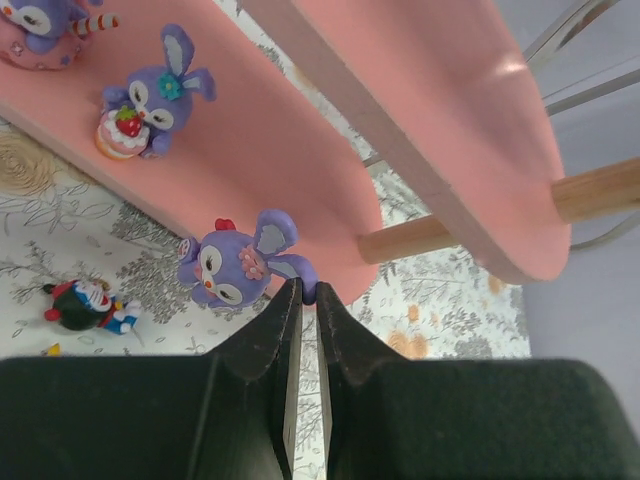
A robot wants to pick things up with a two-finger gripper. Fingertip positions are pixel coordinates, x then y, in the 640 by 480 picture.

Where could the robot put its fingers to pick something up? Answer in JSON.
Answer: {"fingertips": [[119, 47], [214, 128]]}

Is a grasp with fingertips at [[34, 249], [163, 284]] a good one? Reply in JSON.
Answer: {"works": false, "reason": "misses"}

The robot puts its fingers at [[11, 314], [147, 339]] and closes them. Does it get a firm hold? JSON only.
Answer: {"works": true}

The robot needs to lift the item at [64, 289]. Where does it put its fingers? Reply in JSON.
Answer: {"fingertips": [[81, 352], [100, 270]]}

